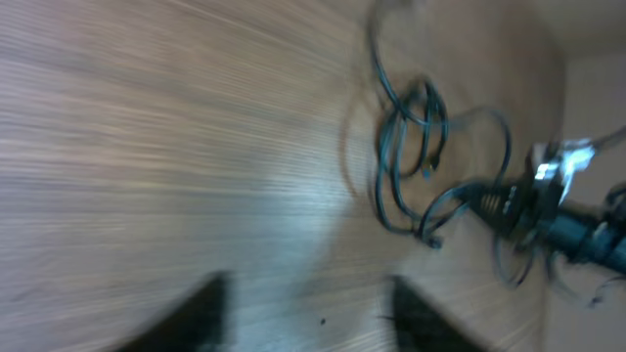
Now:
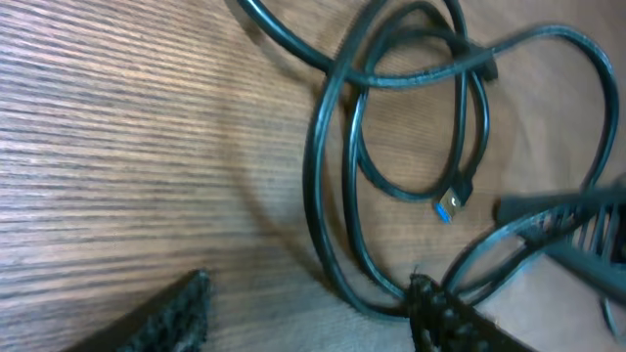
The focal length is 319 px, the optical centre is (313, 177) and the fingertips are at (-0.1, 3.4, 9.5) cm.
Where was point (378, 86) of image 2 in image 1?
[412, 119]
